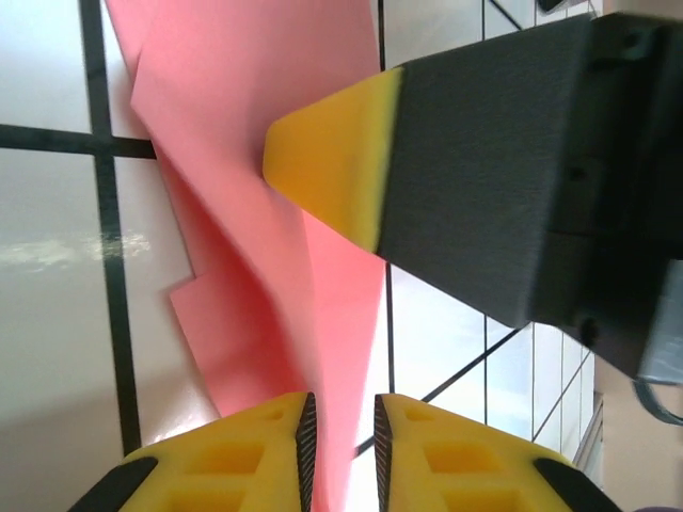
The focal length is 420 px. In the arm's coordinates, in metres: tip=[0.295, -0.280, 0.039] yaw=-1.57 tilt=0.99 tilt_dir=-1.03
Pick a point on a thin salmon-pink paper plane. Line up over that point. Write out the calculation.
Thin salmon-pink paper plane: pixel (275, 314)
Where the gripper would land: (254, 385)
Error right in the picture ≈ 0.008 m
Error up in the picture ≈ 0.018 m
Picture right, in the arm's axes = (cos(yaw), sin(yaw)) = (cos(-1.57), sin(-1.57)) = (0.001, -1.000)
Picture up, in the arm's axes = (-sin(yaw), cos(yaw)) = (1.000, 0.001)
Move = error right · picture right + error up · picture up = 0.008 · (0.001, -1.000) + 0.018 · (1.000, 0.001) = (0.018, -0.008) m
Goal = tip + move = (0.295, -0.280) + (0.018, -0.008) = (0.313, -0.288) m
Length of the move = √(0.018² + (-0.008)²) = 0.01970 m
Lined up before moving (within 0.02 m)? 0.01970 < 0.02, so yes
